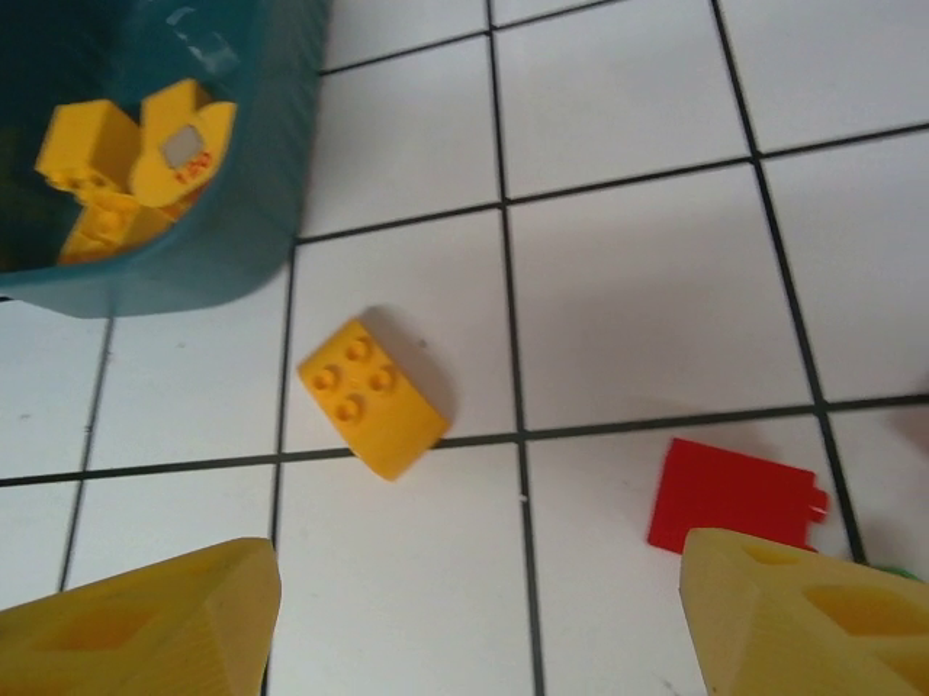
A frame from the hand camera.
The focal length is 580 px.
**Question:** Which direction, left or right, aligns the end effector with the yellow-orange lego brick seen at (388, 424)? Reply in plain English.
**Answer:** The yellow-orange lego brick seen at (388, 424) is positioned to the gripper's left.

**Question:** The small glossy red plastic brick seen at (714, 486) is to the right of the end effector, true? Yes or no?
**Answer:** Yes

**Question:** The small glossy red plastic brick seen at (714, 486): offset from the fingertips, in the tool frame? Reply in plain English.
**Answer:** Measured from the fingertips in the gripper's frame, the small glossy red plastic brick seen at (714, 486) lies 6.8 cm right, 3.2 cm down and 5.8 cm forward.

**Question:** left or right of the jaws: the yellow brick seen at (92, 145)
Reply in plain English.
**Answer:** For alignment with the yellow brick seen at (92, 145), the direction of travel is left.

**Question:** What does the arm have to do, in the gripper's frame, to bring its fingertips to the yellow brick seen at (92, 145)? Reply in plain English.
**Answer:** The hand-frame displacement from the fingertips to the yellow brick seen at (92, 145) is 18.2 cm left, 4.0 cm up and 22.1 cm forward.

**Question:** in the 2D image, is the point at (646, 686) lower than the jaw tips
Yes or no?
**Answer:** Yes.

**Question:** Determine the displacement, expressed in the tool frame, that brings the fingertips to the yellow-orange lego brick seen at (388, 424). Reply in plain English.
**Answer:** The hand-frame displacement from the fingertips to the yellow-orange lego brick seen at (388, 424) is 2.9 cm left, 4.1 cm down and 10.4 cm forward.

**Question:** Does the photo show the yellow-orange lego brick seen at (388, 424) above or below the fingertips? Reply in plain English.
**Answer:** The yellow-orange lego brick seen at (388, 424) appears above the fingertips in the photo.

